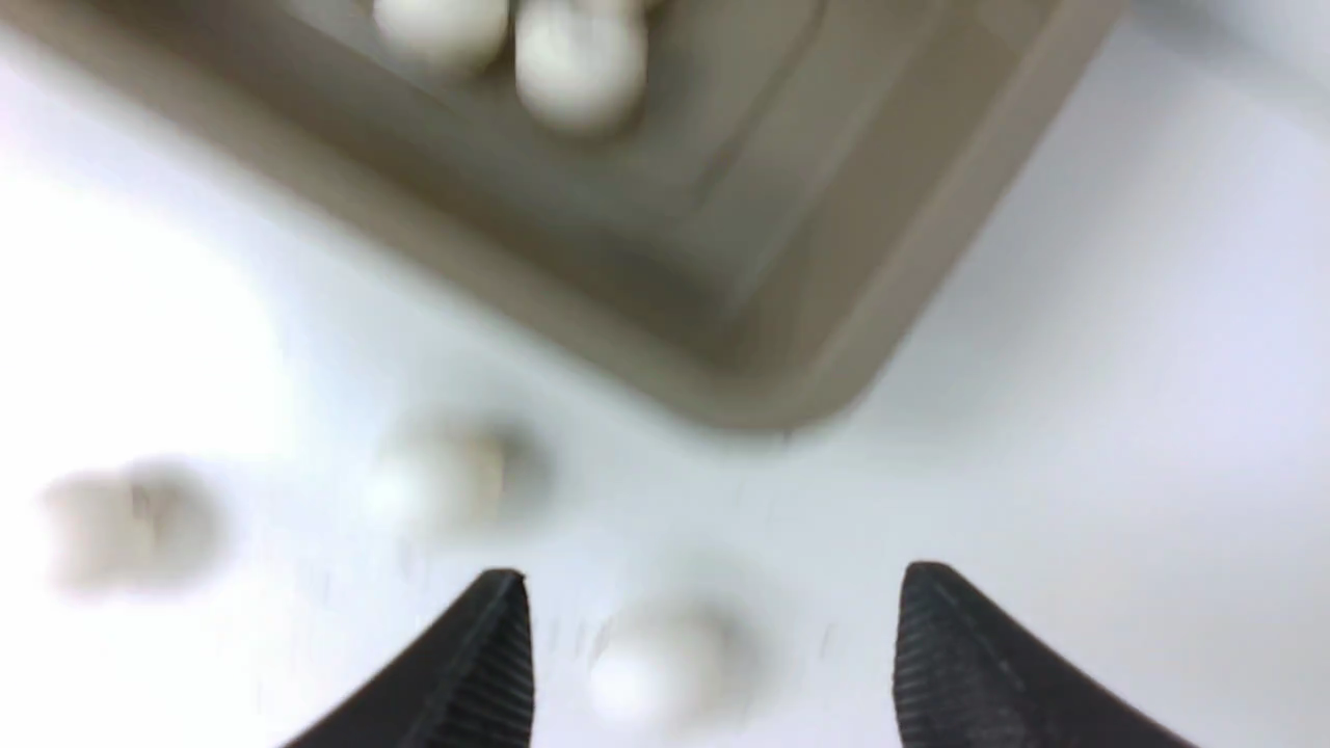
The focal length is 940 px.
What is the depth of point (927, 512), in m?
0.31
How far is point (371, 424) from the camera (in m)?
0.30
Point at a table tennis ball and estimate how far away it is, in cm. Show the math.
Pixel: (579, 45)
Endpoints: (515, 67), (646, 67)
Size in the image = 646 − 515 = 131 px
True size ≈ 3.9 cm
Depth = focal length × true size ÷ size in the image = 940 × 3.9 ÷ 131 = 28.0 cm
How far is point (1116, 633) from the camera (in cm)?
31.0
